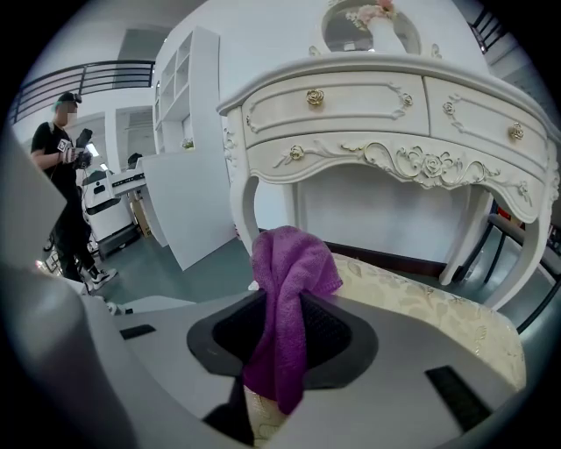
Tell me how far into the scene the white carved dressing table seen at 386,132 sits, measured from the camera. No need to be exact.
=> ~16cm.
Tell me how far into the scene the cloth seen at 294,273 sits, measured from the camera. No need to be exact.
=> ~11cm.
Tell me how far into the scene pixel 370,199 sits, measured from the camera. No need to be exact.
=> ~57cm.
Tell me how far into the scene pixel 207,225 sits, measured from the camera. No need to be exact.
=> ~91cm.
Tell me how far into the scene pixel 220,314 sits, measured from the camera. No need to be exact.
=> ~6cm.
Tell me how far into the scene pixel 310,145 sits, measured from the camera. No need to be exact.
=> ~22cm.
